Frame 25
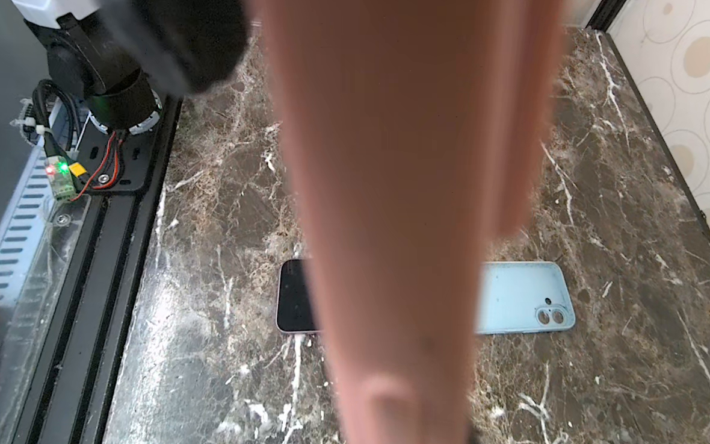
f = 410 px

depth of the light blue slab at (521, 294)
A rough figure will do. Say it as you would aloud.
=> four hundred forty-eight millimetres
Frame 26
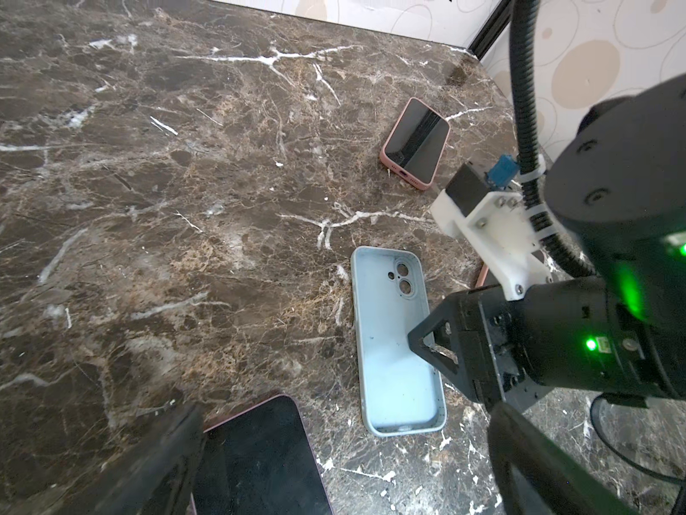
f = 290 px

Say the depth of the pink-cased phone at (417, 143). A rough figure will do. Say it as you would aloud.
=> three hundred eighty-one millimetres
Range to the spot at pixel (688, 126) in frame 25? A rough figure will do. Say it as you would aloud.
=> five hundred sixty-three millimetres
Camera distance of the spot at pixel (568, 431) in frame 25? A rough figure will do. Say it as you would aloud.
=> three hundred ninety-four millimetres
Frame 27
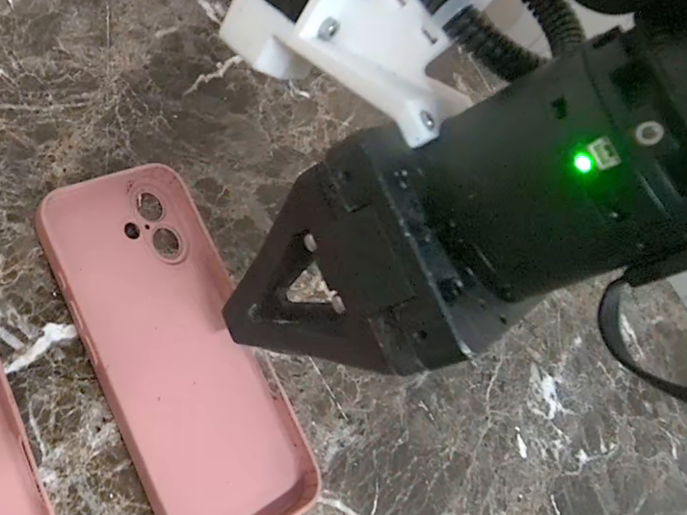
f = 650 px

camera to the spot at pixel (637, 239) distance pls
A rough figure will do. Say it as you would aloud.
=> one hundred ninety-eight millimetres
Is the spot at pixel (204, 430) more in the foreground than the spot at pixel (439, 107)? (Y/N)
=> N
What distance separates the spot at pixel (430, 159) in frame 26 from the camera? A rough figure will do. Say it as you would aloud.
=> three hundred seventy-eight millimetres
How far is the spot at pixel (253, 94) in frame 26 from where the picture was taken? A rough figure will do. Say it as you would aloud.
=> three hundred nineteen millimetres
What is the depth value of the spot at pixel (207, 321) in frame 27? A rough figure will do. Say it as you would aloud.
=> two hundred eighty-three millimetres
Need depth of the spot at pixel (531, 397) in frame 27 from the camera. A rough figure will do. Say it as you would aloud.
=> four hundred eighteen millimetres
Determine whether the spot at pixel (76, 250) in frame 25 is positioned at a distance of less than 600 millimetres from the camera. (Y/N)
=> Y
